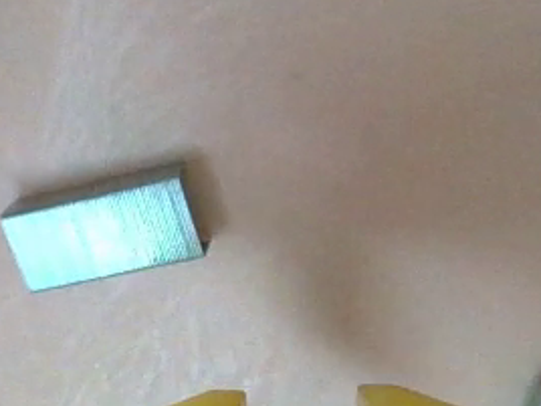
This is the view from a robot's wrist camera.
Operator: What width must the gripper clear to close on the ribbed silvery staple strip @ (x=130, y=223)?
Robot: 1.3 cm
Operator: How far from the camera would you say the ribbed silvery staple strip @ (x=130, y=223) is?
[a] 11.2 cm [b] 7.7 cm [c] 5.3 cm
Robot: [a] 11.2 cm
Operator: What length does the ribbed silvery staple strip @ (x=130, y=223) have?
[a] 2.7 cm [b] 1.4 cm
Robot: [a] 2.7 cm
